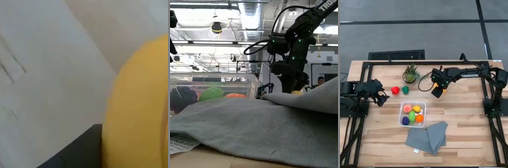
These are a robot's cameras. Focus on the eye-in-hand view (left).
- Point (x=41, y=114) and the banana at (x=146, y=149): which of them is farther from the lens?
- Point (x=41, y=114)
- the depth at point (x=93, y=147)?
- 8.1 centimeters
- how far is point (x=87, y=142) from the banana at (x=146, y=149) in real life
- 2.1 centimeters
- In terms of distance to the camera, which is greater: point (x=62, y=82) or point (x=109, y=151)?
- Point (x=62, y=82)
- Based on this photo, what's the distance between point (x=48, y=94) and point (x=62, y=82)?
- 1.2 centimeters
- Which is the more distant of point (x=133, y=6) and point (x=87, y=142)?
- Point (x=133, y=6)
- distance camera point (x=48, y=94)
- 14.7 centimeters
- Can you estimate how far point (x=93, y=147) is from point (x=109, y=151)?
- 0.8 centimeters
